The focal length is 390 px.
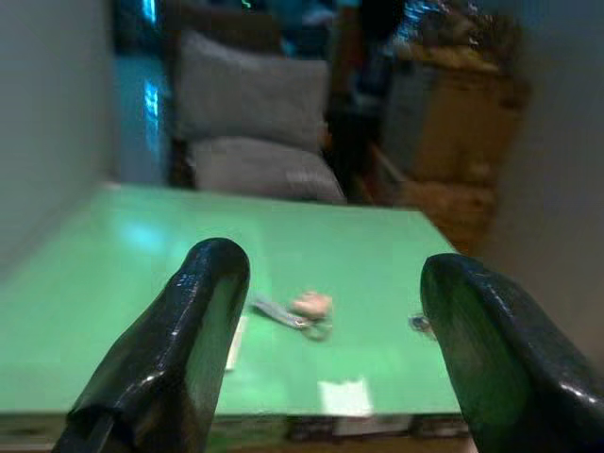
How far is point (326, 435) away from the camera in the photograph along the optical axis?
36.0cm

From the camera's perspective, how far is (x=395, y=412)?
0.358 meters

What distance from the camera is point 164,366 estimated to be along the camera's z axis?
0.191 ft

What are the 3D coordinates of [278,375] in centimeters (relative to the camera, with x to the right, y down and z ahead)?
(-2.4, 14.4, 36.7)

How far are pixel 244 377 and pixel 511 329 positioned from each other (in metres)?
0.328

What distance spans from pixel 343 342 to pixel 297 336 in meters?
0.051

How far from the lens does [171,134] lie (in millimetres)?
970

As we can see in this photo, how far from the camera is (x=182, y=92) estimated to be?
922 mm

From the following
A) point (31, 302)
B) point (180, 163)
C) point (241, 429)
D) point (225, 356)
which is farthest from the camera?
point (180, 163)

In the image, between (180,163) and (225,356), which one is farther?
(180,163)

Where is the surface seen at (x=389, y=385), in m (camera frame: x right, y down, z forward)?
(0.085, 0.160, 0.382)

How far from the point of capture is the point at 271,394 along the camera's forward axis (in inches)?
13.70

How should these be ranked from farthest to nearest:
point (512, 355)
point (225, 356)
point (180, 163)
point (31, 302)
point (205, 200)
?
point (180, 163), point (205, 200), point (31, 302), point (225, 356), point (512, 355)

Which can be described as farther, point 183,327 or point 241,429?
point 241,429

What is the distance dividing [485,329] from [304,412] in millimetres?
307

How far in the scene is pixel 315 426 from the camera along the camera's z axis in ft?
1.145

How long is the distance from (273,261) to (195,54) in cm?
63.5

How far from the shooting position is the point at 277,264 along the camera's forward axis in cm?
53.0

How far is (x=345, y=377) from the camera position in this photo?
0.380 meters

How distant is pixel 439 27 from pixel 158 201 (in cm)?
99.7

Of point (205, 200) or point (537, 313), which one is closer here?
point (537, 313)

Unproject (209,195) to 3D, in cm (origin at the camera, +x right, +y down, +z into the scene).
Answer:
(-20.0, -6.2, 80.6)

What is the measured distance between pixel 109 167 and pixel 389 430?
740 millimetres
